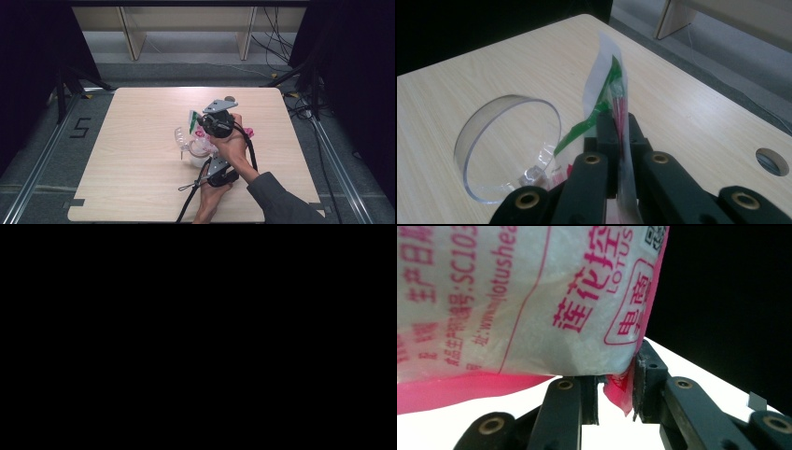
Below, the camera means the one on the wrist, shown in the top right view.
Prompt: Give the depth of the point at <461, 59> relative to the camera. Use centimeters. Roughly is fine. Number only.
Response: 41

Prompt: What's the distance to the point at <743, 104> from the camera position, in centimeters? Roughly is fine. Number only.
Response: 134

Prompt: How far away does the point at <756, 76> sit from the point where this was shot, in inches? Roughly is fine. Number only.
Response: 60

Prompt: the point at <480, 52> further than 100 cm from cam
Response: no

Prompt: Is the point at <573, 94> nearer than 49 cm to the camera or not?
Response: yes

